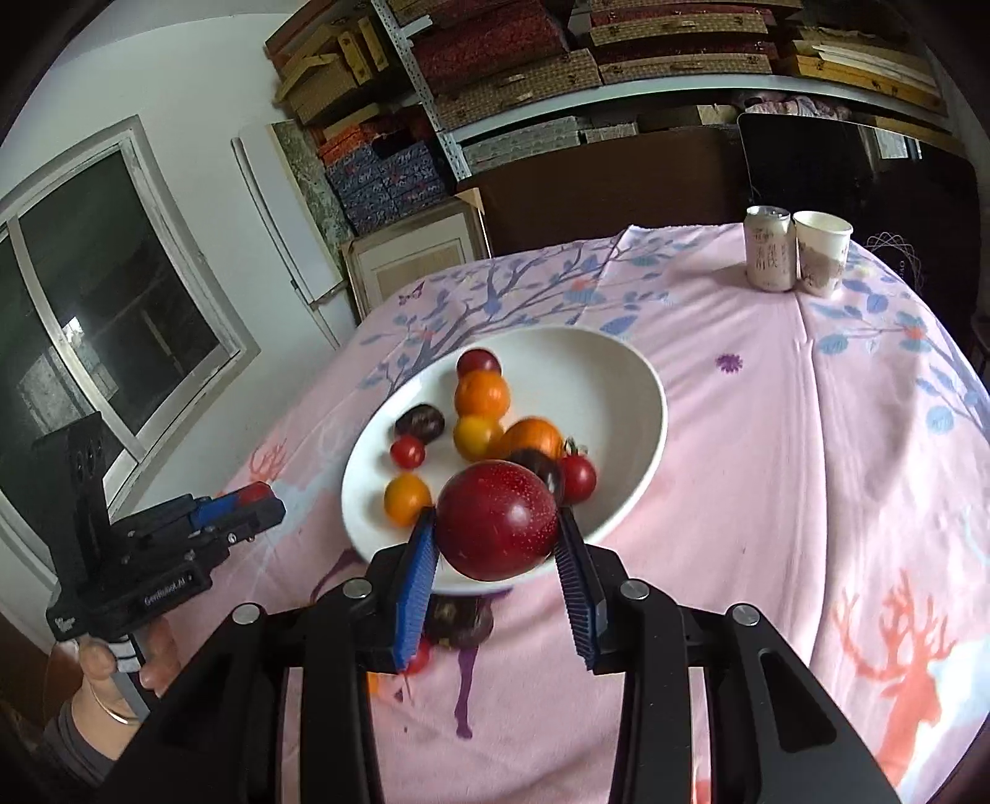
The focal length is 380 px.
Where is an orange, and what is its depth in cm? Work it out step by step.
Position in the image: (482, 392)
Opposite edges: (455, 390), (510, 397)
Size in pixels = √((510 - 455)² + (397 - 390)²) = 55 px
Physical size ≈ 4.5 cm
Depth = focal length · physical size / size in pixels = 380 · 4.5 / 55 = 31.1 cm
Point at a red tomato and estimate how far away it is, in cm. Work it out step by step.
Position in the image: (579, 473)
Opposite edges: (575, 454), (582, 501)
Size in pixels = √((582 - 575)² + (501 - 454)²) = 48 px
Physical size ≈ 2.9 cm
Depth = focal length · physical size / size in pixels = 380 · 2.9 / 48 = 23.0 cm
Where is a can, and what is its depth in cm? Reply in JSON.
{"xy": [771, 247], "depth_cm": 29.8}
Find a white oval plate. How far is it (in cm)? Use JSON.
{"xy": [586, 381], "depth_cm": 31.4}
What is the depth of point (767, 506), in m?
0.186
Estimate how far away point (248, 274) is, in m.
1.120
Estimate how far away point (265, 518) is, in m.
0.187
